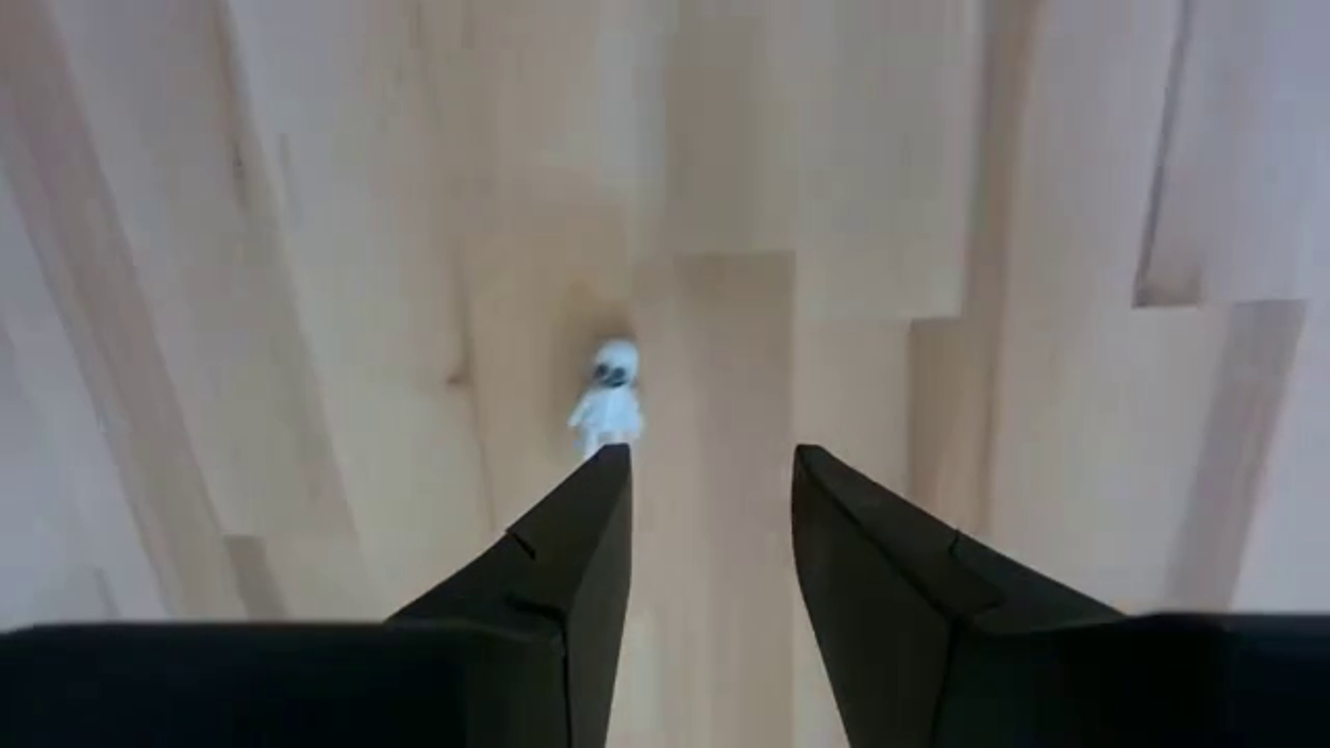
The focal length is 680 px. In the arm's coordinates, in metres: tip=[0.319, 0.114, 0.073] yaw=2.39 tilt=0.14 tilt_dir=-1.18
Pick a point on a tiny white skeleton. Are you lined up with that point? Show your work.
Tiny white skeleton: pixel (607, 414)
Where the gripper would land: (739, 354)
Error right in the image ≈ -0.033 m
Error up in the image ≈ -0.014 m
Image right, in the arm's axes = (cos(yaw), sin(yaw)) = (cos(2.39), sin(2.39)) = (-0.731, 0.683)
Image up, in the arm's axes = (-sin(yaw), cos(yaw)) = (-0.683, -0.731)
Move = error right × image right + error up × image up = -0.033 × (-0.731, 0.683) + (-0.014) × (-0.683, -0.731) = (0.034, -0.012) m
New position = tip + move = (0.319, 0.114) + (0.034, -0.012) = (0.353, 0.102) m
Length of the move = √(0.034² + (-0.012)²) = 0.036 m
Lined up (within 0.02 m)? 0.036 ≥ 0.02, so no
